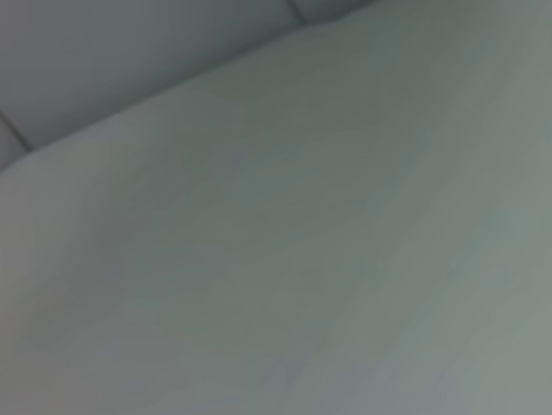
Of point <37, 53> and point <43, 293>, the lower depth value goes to point <43, 293>.
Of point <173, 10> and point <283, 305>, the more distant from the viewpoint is point <173, 10>.
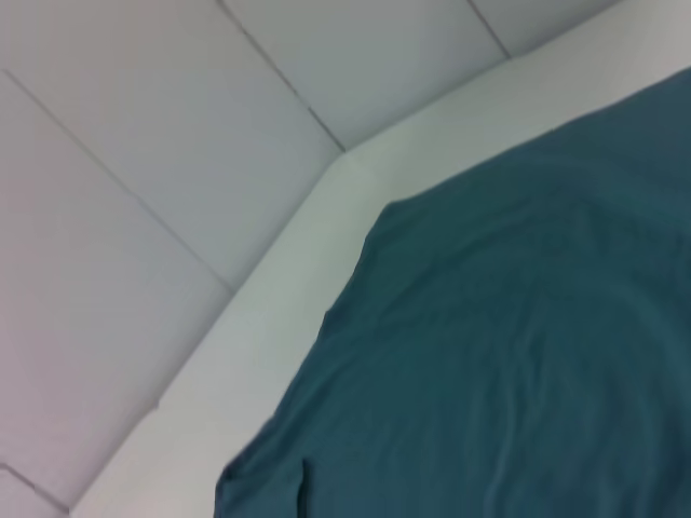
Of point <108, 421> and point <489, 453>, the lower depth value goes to point <489, 453>.
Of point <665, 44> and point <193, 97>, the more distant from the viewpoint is point <193, 97>.
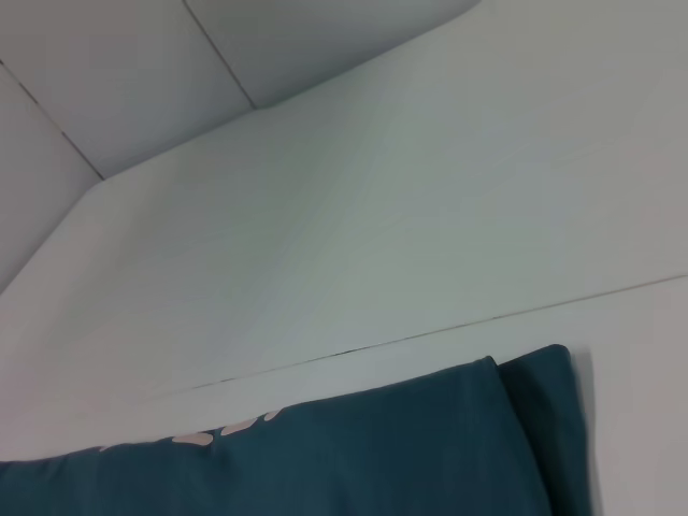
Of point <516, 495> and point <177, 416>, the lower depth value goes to point <516, 495>.
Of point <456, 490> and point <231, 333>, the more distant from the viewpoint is point <231, 333>.
